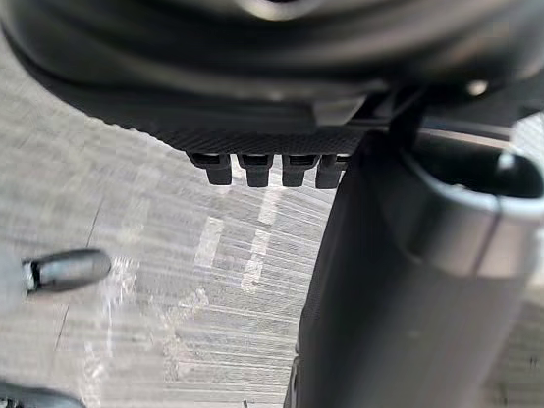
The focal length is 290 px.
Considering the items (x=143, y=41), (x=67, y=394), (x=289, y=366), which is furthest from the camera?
(x=289, y=366)

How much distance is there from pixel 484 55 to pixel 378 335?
44 millimetres

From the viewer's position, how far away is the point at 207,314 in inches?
24.18

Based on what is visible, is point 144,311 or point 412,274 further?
point 144,311

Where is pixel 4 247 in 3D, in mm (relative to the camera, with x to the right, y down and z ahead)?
(-447, 73, 485)

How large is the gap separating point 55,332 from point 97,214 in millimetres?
220

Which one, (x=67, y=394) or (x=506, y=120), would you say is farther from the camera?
(x=67, y=394)

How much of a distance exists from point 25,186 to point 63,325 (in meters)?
0.251

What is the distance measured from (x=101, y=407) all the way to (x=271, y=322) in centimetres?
36.3

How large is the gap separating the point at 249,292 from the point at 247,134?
2.085ft

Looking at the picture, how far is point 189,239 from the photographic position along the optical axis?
61.7 cm

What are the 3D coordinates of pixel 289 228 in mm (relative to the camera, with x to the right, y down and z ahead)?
(44, 60, 719)

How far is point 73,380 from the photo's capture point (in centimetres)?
50.3

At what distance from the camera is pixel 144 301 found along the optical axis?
568 mm

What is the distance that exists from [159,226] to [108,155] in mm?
164

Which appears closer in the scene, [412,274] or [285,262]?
[412,274]

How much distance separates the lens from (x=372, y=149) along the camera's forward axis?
0.177ft

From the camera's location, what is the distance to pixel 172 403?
0.561m

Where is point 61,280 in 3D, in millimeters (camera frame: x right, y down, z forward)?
(-359, 132, 494)

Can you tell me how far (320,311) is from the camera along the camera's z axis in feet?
0.205

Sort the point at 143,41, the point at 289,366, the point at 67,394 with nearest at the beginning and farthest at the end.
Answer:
the point at 143,41 < the point at 67,394 < the point at 289,366

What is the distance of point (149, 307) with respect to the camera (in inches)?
22.44

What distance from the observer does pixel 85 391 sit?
0.508 metres
